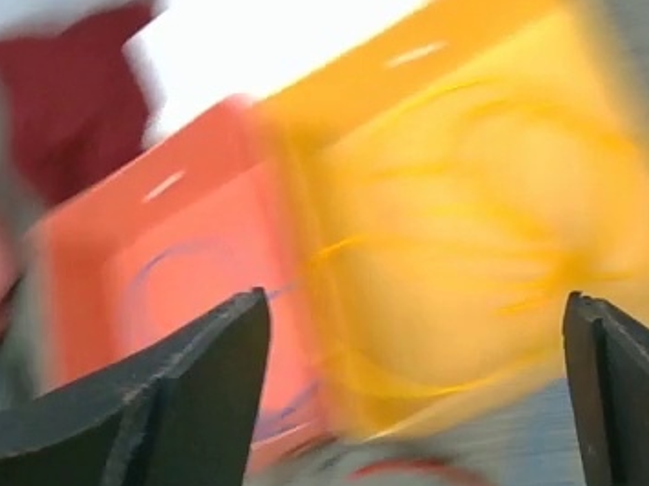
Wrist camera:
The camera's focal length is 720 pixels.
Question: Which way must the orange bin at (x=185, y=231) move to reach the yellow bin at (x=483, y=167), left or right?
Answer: right

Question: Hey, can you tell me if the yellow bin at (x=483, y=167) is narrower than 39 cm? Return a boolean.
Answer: true

